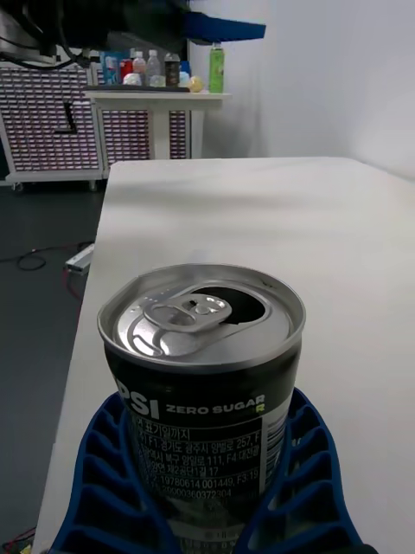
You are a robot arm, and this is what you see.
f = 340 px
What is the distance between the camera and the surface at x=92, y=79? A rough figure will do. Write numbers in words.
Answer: Two hundred eighty-five centimetres.
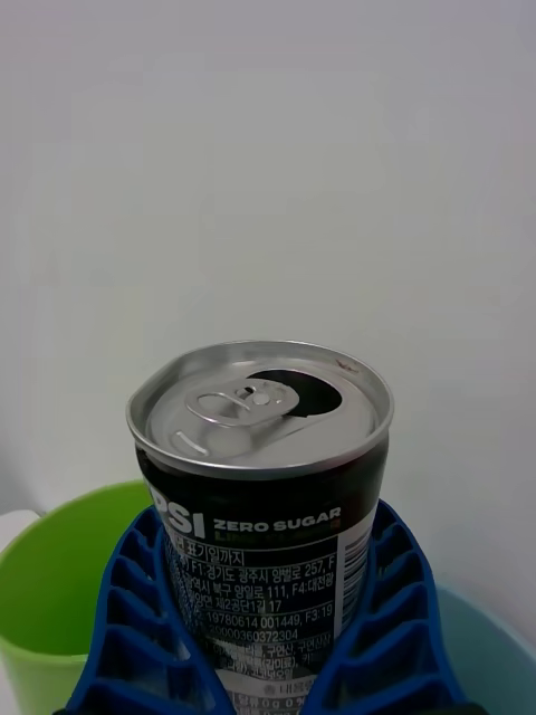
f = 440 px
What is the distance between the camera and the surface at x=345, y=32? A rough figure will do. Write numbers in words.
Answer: Twenty centimetres.
